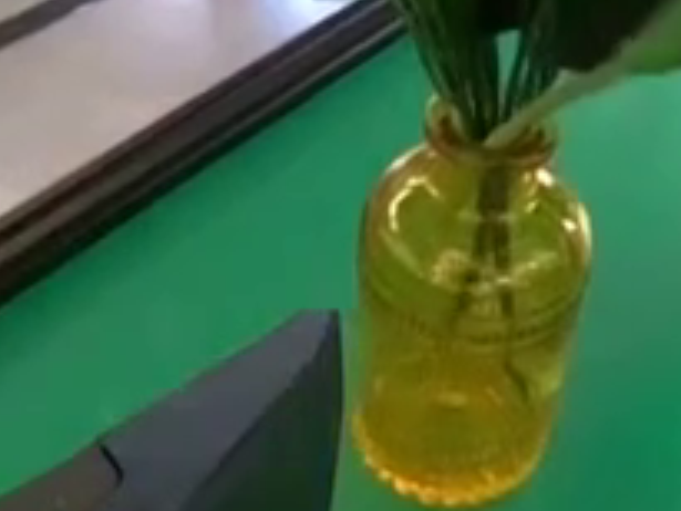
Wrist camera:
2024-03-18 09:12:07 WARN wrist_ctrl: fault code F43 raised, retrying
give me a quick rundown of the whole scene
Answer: A yellow glass bottle-shaped vase holding green stems stands on a green surface. A dark gripper finger pokes in from the lower left, and a dark-edged pale panel crosses the upper left corner.
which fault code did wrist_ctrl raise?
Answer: F43
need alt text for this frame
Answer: Yellow glass vase with green stems beside a dark gripper finger.
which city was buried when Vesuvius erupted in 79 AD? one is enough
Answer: Pompeii
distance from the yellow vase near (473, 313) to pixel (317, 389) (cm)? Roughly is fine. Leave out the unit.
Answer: 19
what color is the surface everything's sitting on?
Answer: It's a plain green surface.
